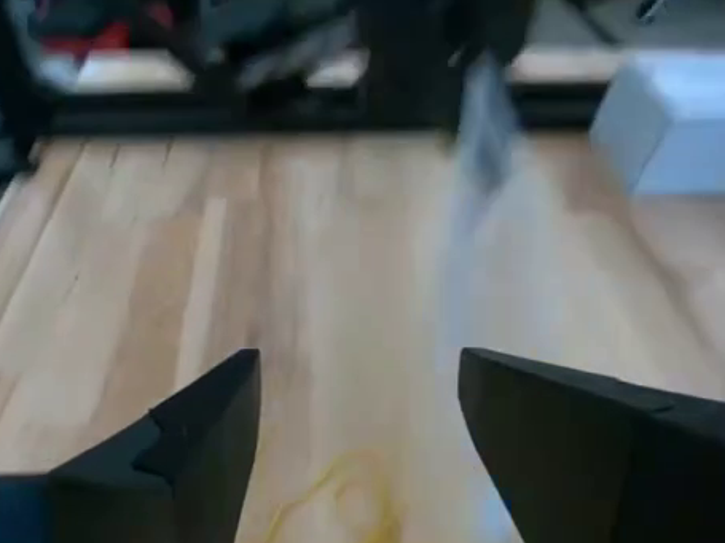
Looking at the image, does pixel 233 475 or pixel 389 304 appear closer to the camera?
pixel 233 475

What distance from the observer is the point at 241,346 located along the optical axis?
1.111 feet

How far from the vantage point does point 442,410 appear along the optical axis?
317mm

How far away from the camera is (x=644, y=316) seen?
1.254ft

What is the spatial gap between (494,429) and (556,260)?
1.142 ft

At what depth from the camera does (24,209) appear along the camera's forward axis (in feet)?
1.378

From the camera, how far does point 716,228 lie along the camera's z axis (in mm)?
454

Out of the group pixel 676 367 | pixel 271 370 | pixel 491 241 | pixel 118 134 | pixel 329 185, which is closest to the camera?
pixel 271 370

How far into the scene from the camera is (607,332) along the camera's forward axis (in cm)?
37.0

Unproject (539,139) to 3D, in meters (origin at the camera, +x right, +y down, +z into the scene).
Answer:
(0.174, -0.131, 0.534)

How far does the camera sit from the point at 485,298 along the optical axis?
38.2 centimetres

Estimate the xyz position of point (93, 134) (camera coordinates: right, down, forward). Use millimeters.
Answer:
(-271, -138, 496)

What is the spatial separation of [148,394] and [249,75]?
203 mm

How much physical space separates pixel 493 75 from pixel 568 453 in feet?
0.501

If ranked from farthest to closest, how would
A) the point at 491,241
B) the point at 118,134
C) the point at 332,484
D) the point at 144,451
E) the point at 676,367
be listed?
1. the point at 118,134
2. the point at 491,241
3. the point at 676,367
4. the point at 332,484
5. the point at 144,451

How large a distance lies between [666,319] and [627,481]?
14.40 inches

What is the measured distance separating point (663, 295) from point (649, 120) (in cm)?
15.5

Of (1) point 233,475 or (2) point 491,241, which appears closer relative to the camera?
(1) point 233,475

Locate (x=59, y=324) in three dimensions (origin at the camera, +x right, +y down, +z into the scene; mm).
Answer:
(-212, 37, 340)

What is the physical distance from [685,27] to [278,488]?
318.9cm

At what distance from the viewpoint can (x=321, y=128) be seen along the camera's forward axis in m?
0.517

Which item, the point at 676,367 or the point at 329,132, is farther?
the point at 329,132

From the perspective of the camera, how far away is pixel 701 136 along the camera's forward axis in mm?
438
